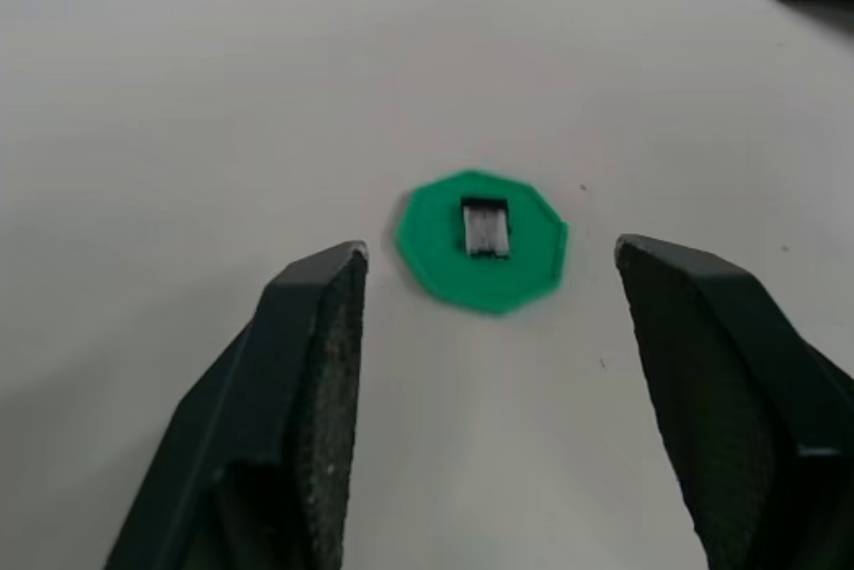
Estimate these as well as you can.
Query: how far away is the receiver at (482, 226) from the camera in this shot
Round it.
Result: 19 cm
